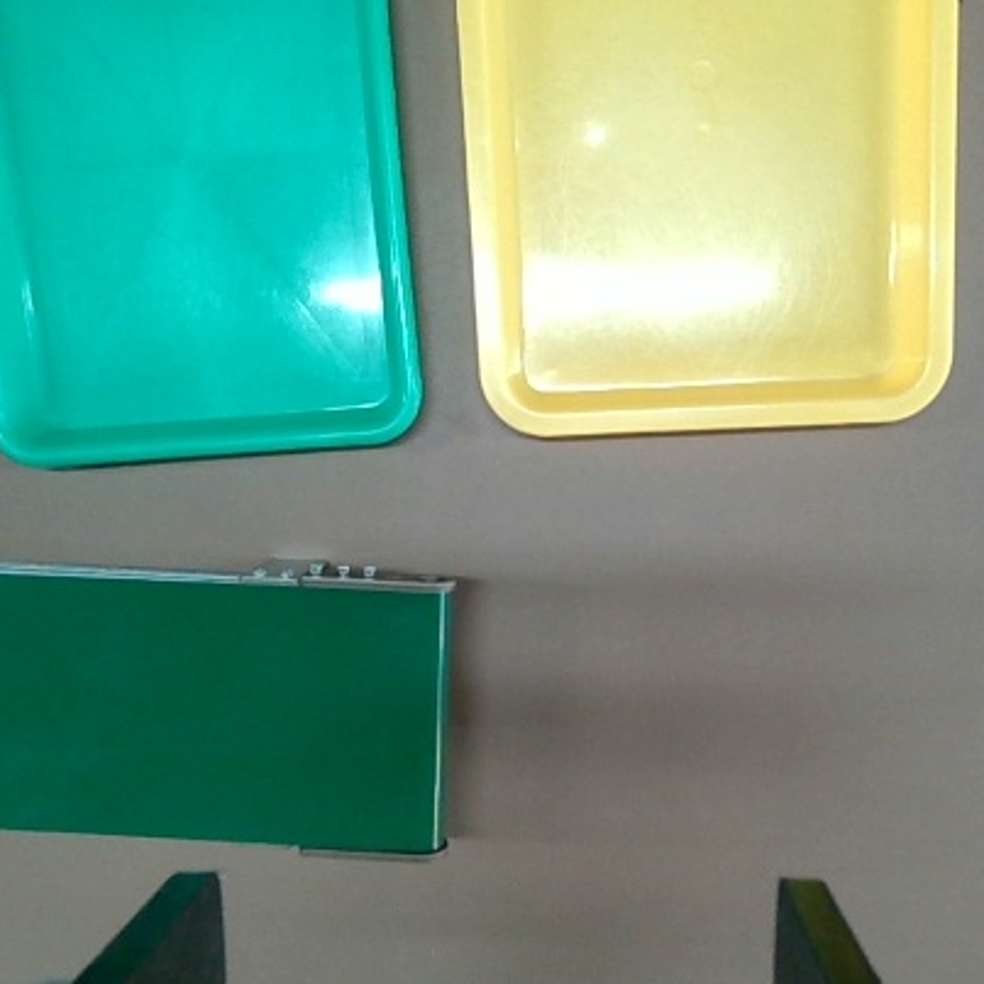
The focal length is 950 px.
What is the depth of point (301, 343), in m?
0.552
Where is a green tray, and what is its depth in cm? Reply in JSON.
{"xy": [169, 145], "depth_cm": 53.5}
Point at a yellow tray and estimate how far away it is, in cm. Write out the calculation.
Location: (714, 150)
Endpoints: (472, 202), (953, 202)
Span in the image = 953 - 472 = 481 px
Real span ≈ 26.4 cm
Distance from the camera = focal length · real span / span in the image = 950 · 26.4 / 481 = 52.1 cm
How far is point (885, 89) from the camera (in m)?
0.525
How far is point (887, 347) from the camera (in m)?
0.548
